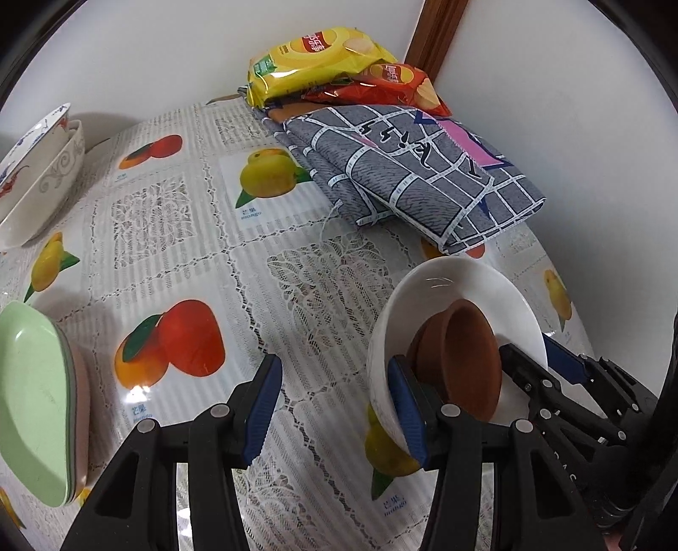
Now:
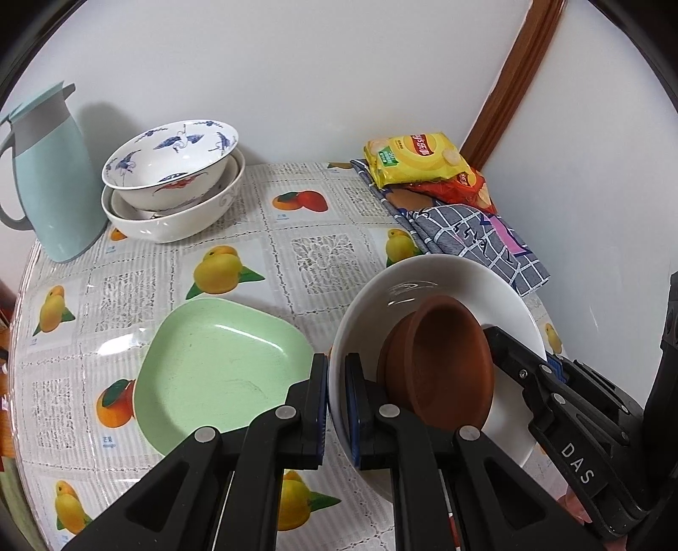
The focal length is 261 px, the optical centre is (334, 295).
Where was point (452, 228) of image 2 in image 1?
[357, 128]
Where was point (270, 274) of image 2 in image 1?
[85, 252]
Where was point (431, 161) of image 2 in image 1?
[327, 55]
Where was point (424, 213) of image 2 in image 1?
[303, 115]
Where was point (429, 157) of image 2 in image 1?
[323, 51]
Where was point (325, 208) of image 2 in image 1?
[177, 150]
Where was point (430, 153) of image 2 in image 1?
[326, 47]
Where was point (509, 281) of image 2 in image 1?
[474, 202]
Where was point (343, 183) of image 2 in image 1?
[217, 115]
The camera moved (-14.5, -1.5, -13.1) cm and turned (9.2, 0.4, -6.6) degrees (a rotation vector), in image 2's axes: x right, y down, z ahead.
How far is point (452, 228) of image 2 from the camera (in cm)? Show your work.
Match in image 1: (357, 128)
Lens distortion: too large to triangulate
Depth by eye ~ 36.4 cm
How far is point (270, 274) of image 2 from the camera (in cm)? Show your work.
Match in image 1: (85, 252)
Lens distortion: too large to triangulate
Depth by eye ~ 28.3 cm
